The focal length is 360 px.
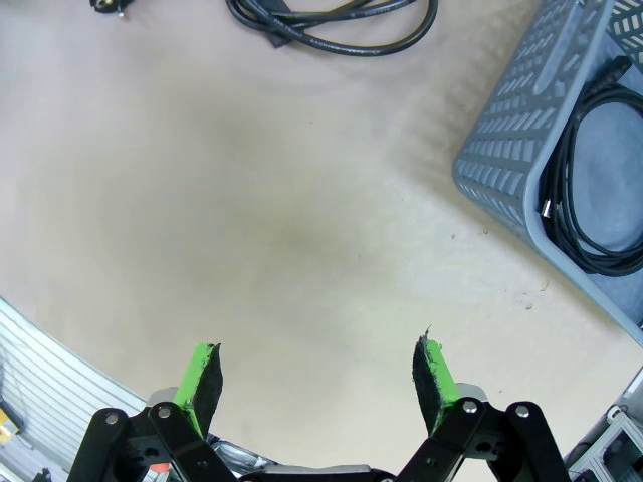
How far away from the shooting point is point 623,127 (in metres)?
0.219

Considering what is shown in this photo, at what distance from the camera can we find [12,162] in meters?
0.243

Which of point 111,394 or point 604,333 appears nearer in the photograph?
point 604,333

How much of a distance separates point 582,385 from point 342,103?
36.2cm

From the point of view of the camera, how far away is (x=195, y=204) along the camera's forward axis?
0.828 feet

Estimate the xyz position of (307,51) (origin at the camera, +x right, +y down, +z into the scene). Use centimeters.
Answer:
(-0.9, -13.3, 22.1)

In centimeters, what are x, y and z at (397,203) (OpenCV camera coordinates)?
(5.3, -3.1, 24.9)

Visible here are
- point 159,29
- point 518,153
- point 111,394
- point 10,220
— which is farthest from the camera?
point 111,394

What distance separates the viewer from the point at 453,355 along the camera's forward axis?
283 mm

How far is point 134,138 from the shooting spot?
0.783 feet

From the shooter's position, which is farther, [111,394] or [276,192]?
[111,394]

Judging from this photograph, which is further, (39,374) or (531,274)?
(39,374)

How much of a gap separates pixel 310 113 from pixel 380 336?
17.5 centimetres

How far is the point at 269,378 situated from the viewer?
29.3cm

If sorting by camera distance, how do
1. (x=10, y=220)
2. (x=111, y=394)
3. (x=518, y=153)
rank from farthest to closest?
(x=111, y=394), (x=10, y=220), (x=518, y=153)

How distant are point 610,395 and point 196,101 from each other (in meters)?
0.510

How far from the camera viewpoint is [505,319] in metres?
0.273

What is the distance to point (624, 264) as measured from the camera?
24.6cm

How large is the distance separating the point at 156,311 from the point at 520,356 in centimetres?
32.1

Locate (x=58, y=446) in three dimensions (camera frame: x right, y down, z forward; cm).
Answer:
(-36.6, 27.6, 35.3)

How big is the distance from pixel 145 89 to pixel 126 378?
0.261 metres

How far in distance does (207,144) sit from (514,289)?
0.261 metres

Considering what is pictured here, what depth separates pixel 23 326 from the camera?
29.4cm
